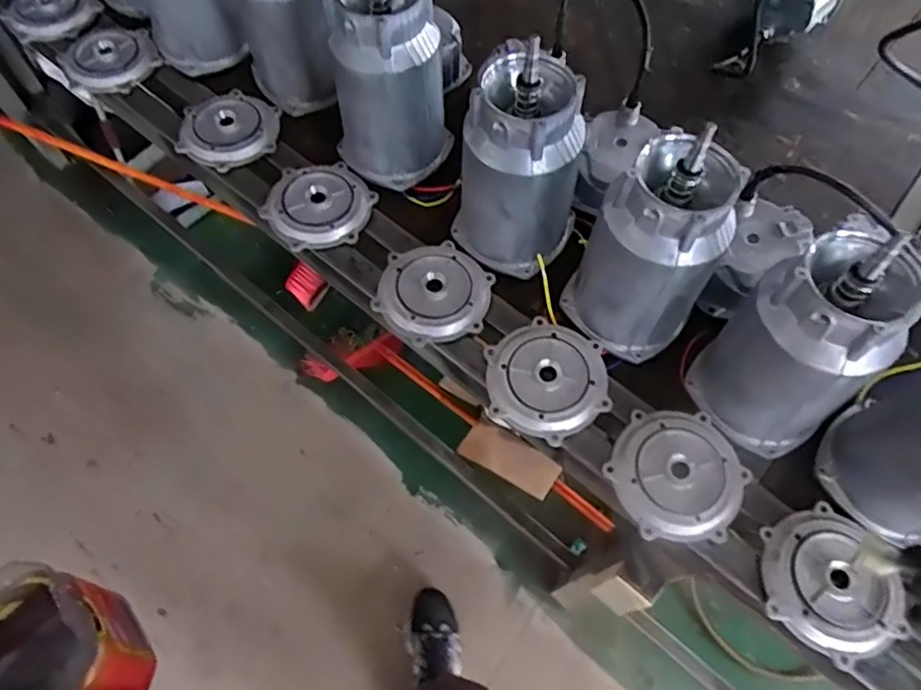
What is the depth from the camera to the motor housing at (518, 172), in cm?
64.3
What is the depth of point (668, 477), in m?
0.592
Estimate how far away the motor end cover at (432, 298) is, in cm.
69.3
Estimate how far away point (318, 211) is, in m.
0.739
